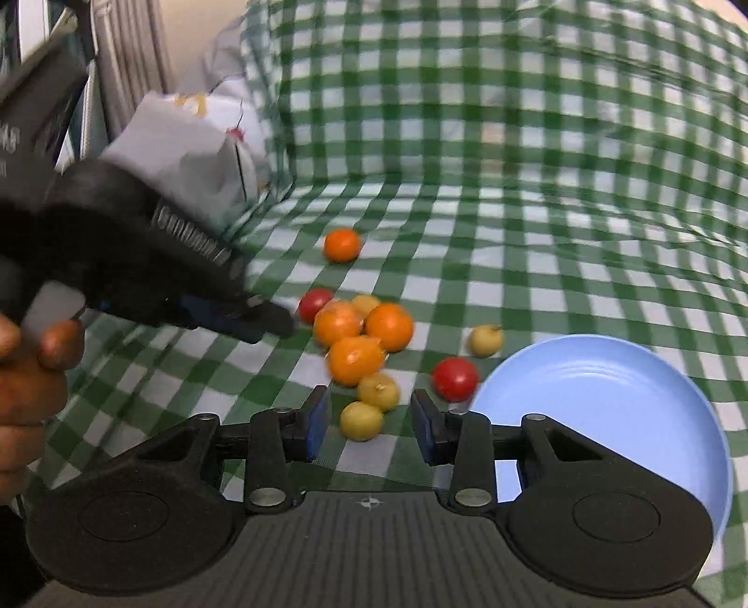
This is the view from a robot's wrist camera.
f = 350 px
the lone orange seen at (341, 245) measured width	4.2 cm.
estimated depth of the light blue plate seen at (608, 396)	21.1 cm.
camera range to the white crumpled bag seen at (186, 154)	37.2 cm.
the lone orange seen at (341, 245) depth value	37.0 cm.
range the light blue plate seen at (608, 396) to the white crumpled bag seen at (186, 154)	52.0 cm.
